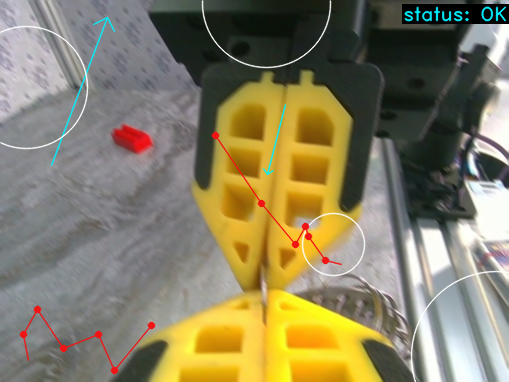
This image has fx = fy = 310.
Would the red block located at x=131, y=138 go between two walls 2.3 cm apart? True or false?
False
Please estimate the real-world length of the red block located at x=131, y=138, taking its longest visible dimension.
7.1 cm
